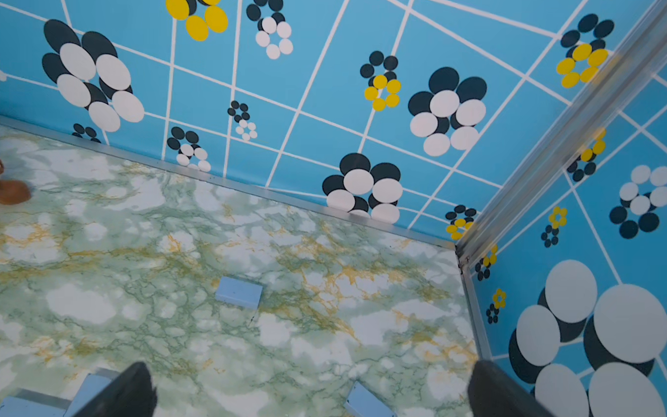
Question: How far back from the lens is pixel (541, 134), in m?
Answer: I'd say 0.553 metres.

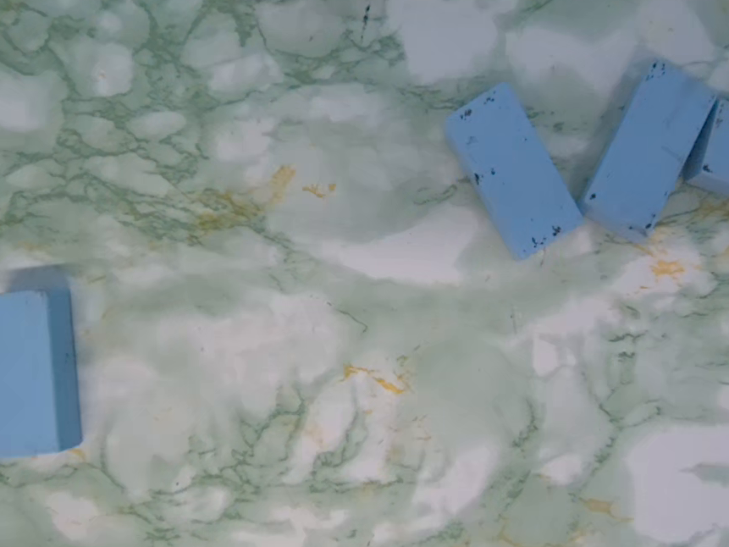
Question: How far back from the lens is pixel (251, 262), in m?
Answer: I'd say 0.240 metres.

